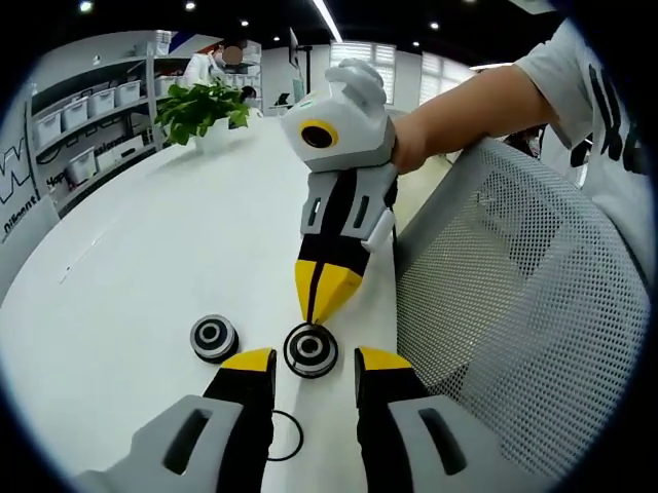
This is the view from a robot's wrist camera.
distance from the point at (275,150) to the point at (333,147) (mm)? 582
distance from the point at (208,90) to the point at (475,194) (mm)? 829
distance from the point at (269,240) to the point at (316,135) (mm)? 174
